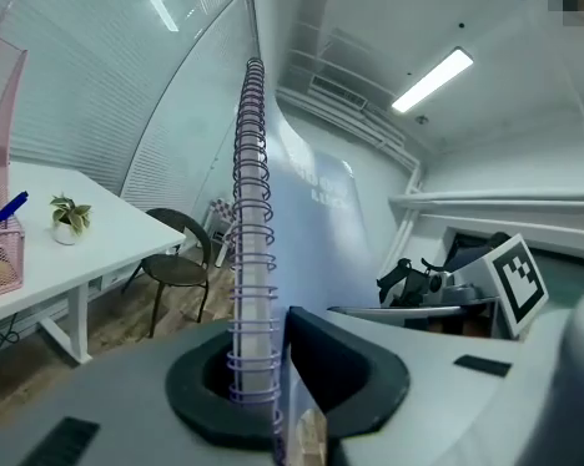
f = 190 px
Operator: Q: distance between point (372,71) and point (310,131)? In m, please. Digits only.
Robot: 1.39
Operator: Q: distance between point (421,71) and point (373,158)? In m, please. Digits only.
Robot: 1.70
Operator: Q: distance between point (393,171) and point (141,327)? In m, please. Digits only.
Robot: 4.09
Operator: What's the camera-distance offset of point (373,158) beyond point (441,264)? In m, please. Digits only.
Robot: 0.77
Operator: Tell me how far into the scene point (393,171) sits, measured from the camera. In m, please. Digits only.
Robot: 3.26
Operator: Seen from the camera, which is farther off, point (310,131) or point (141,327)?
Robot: point (310,131)
